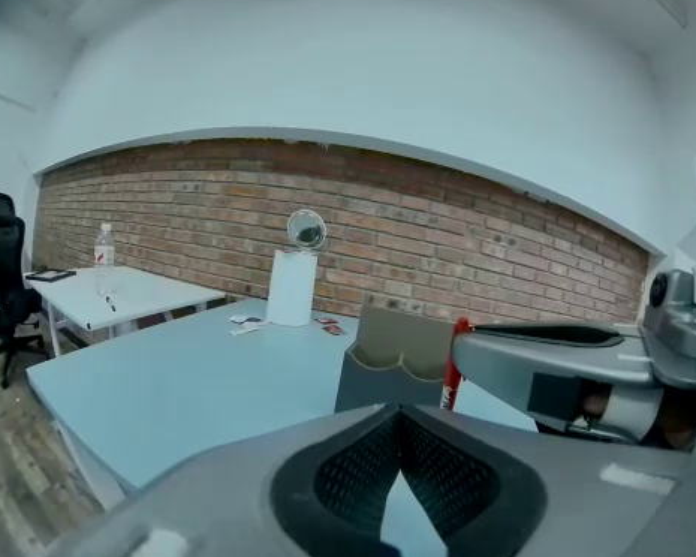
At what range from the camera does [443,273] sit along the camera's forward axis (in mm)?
814

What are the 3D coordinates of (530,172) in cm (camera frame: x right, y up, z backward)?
(64.2, 40.9, -62.4)

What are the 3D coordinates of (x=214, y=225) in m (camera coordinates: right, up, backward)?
(-0.588, 0.236, -0.955)

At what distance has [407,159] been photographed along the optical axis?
82.0 centimetres

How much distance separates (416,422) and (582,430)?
0.237ft

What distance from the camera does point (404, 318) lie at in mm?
329

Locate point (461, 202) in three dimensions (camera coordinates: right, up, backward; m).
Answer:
(0.433, 0.307, -0.793)

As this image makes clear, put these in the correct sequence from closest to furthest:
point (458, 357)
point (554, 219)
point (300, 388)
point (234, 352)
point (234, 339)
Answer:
point (458, 357) → point (300, 388) → point (234, 352) → point (234, 339) → point (554, 219)

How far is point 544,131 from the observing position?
0.60 metres

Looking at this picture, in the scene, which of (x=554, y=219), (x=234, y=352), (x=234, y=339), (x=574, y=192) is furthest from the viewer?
(x=554, y=219)

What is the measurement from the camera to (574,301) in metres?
0.71

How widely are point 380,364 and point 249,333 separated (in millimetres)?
373

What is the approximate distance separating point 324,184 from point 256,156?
0.34m

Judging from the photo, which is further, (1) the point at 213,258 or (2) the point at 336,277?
(1) the point at 213,258

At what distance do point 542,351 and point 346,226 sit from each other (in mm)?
834

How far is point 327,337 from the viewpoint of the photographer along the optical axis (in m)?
0.61

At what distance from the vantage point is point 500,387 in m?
0.08

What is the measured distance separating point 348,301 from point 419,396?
621 millimetres

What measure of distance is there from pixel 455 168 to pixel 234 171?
913 mm

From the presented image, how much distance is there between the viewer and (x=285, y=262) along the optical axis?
656 mm

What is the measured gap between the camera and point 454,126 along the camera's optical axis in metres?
0.67

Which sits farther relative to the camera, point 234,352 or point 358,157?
point 358,157

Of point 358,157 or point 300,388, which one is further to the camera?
point 358,157
